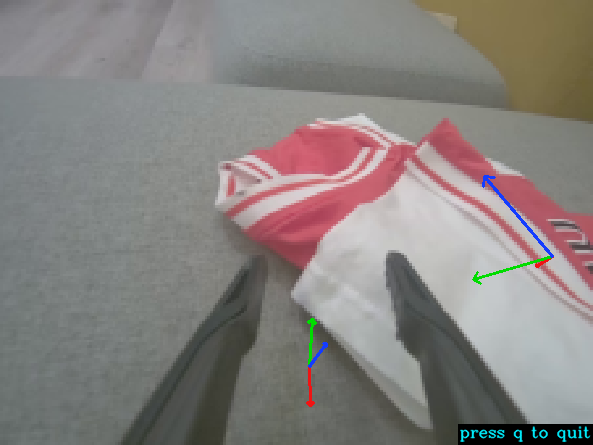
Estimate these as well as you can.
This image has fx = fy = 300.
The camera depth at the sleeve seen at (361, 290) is 112 mm.
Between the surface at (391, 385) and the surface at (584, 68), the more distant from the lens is the surface at (584, 68).
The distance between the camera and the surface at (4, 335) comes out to 110 mm.
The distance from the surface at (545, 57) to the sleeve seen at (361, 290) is 718 mm.
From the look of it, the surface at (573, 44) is 490 mm from the camera.
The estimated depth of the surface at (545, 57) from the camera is 540 mm.
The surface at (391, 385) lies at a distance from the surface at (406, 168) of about 115 mm.
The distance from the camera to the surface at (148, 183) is 170 mm.
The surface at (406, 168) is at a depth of 168 mm.
